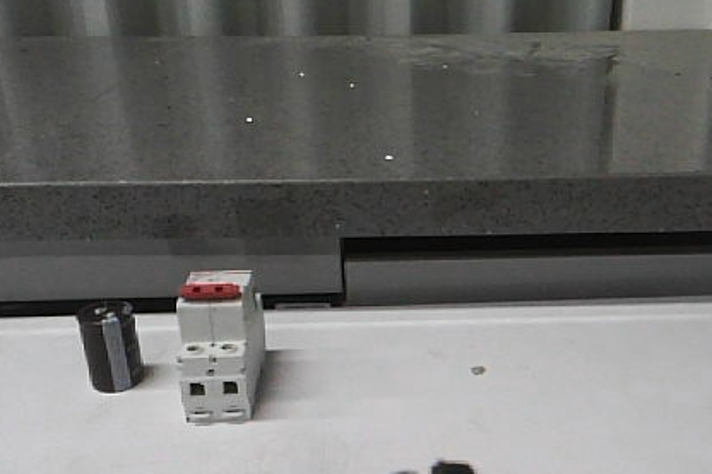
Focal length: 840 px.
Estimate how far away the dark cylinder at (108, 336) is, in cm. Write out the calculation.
True size ~ 5.1 cm
Edge pixels: (103, 304), (119, 392)
Apparent size = sqrt((119 - 103)**2 + (392 - 304)**2) = 89 px
Distance from the camera = focal length * true size / apparent size = 840 * 5.1 / 89 = 48.1 cm
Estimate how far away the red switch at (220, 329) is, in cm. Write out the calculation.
True size ~ 8.2 cm
Edge pixels: (220, 271), (220, 420)
Apparent size = 420 - 271 = 149 px
Distance from the camera = focal length * true size / apparent size = 840 * 8.2 / 149 = 46.2 cm
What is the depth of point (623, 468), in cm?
42.6
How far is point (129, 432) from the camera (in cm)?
45.8
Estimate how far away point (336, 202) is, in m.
0.55
